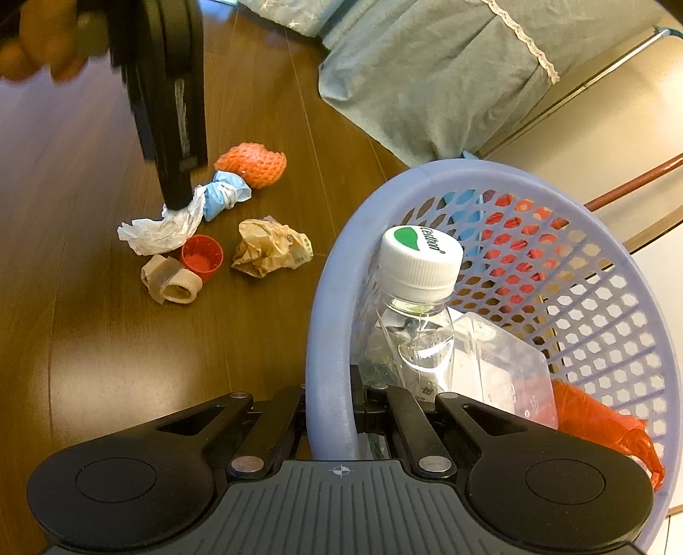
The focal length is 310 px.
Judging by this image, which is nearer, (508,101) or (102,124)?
(102,124)

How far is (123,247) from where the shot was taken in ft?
0.701

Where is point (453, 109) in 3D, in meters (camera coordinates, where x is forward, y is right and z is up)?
(0.554, 0.244, 0.373)

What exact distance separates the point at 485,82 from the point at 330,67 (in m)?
0.322

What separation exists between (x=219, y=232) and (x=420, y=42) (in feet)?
1.741

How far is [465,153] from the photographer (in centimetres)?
59.2

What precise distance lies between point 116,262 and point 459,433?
0.260 metres

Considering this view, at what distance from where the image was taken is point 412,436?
0.065m

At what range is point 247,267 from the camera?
252 millimetres

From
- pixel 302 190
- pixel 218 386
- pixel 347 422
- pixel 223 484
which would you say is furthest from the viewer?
pixel 302 190

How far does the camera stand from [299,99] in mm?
460

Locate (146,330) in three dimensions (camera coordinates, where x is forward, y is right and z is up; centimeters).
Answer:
(20.3, -14.8, -3.5)

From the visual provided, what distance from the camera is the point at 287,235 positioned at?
0.258 metres

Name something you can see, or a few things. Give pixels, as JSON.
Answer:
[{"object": "basket", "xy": [329, 299]}]

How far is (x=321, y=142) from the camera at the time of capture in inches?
17.45

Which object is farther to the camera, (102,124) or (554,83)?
(554,83)

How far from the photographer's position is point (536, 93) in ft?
1.500

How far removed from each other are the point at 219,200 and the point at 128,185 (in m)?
0.102
